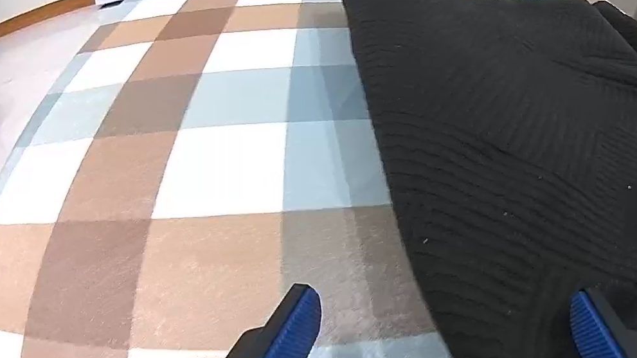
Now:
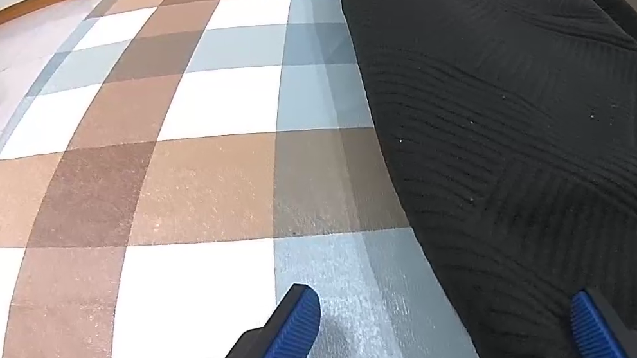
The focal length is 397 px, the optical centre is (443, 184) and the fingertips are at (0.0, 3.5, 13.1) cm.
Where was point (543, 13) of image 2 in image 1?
[570, 54]
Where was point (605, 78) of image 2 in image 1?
out of view
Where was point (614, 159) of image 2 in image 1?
out of view
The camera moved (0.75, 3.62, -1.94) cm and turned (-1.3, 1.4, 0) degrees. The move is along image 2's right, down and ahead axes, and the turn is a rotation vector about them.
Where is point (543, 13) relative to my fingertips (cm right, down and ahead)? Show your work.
Same point in image 1: (570, 54)
Lens distortion: too large to triangulate
Depth ~ 30.6 cm
Right of the camera ~ 8.4 cm
Down from the camera ~ -14.4 cm
From the fingertips = (right, down, depth) - fingertips = (8.4, -14.4, 30.6) - (0.0, 3.5, 13.1) = (8.4, -17.9, 17.5) cm
If I closed now, would that point be between the fingertips? no
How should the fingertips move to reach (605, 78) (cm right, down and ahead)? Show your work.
Same point in image 1: out of view, so can't triangulate
Depth ~ 24.9 cm
Right of the camera ~ 11.1 cm
Down from the camera ~ -7.2 cm
From the fingertips = (right, down, depth) - fingertips = (11.1, -7.2, 24.9) - (0.0, 3.5, 13.1) = (11.1, -10.7, 11.8) cm
If I closed now, would that point be between the fingertips? no
